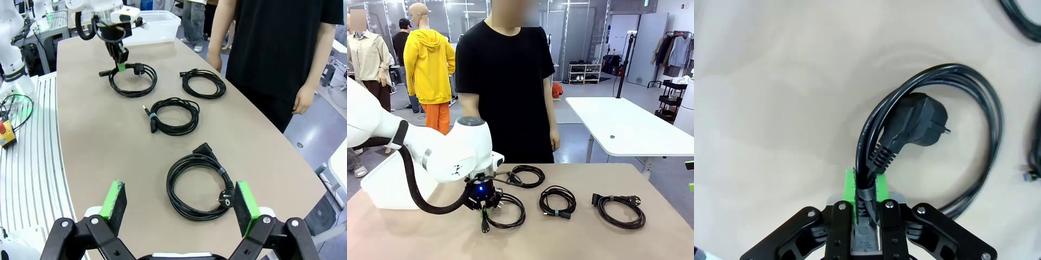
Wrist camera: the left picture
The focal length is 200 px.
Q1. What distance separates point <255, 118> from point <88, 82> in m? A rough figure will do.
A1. 0.57 m

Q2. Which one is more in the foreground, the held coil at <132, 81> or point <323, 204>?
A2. the held coil at <132, 81>

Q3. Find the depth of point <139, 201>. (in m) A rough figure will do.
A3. 0.38 m

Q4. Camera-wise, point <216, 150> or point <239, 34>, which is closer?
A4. point <216, 150>

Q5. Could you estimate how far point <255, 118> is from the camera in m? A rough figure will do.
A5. 0.58 m

